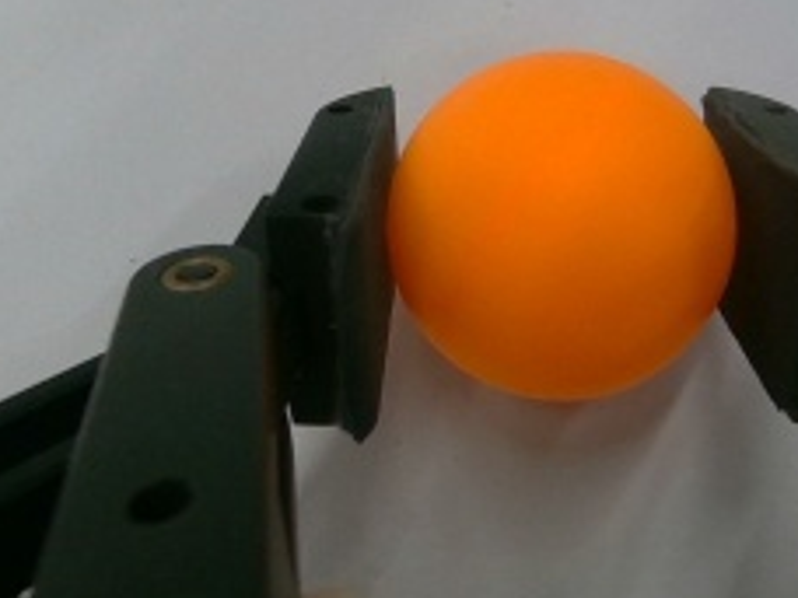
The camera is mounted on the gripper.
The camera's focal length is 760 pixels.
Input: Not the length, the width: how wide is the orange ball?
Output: 3.7 cm.
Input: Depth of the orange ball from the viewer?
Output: 7.2 cm.
